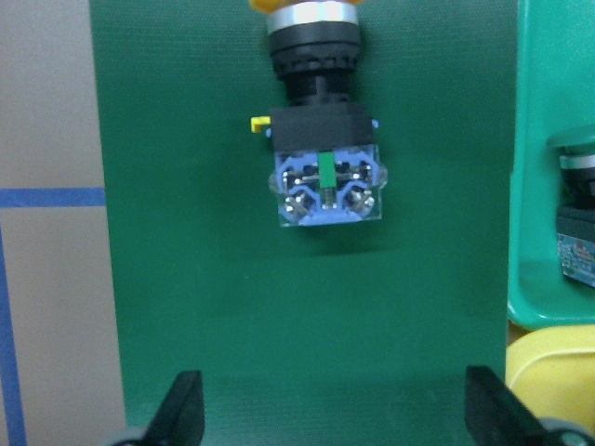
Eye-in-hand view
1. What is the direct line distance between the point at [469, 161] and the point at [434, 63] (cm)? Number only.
3.7
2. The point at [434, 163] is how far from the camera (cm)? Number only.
15.8
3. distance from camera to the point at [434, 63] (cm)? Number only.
15.3
